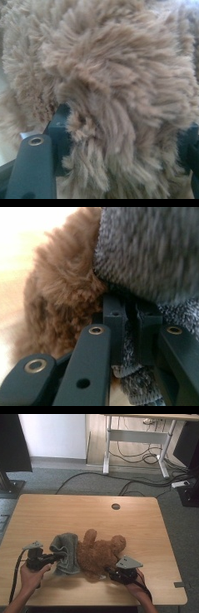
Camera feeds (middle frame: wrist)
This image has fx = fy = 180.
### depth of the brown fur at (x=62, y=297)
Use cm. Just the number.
11.3

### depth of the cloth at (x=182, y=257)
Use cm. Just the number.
7.3

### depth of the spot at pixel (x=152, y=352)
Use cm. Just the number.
8.5

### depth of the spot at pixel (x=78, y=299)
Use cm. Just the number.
11.0

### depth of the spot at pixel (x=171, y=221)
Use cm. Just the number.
6.8

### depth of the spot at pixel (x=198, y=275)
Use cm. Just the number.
7.4

